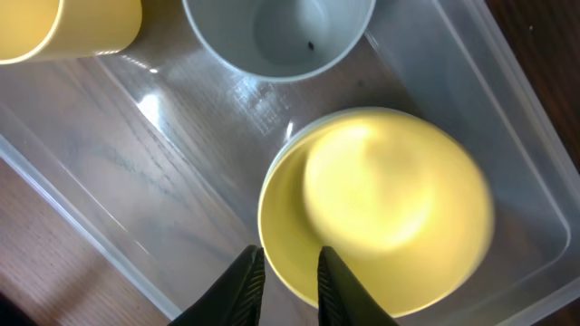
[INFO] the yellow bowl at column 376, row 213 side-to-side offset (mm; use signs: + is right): 64
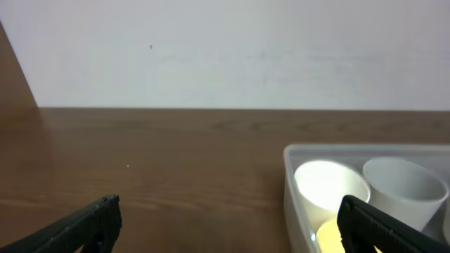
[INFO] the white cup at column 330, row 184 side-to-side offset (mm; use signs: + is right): 111
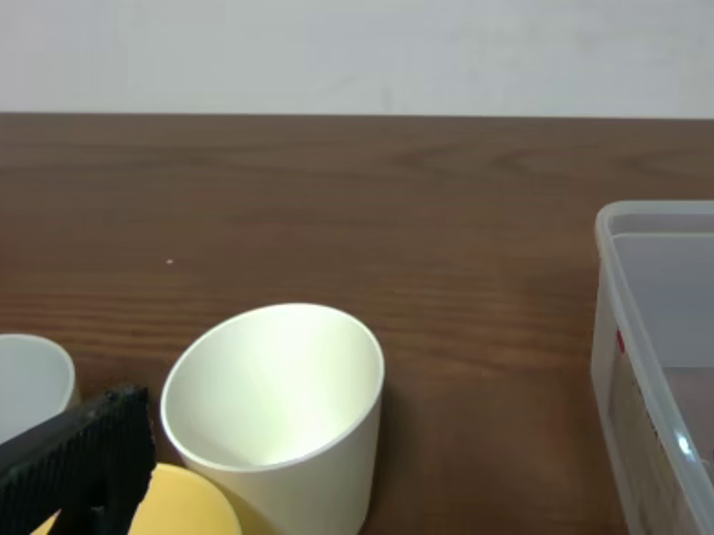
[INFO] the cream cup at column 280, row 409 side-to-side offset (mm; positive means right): -62
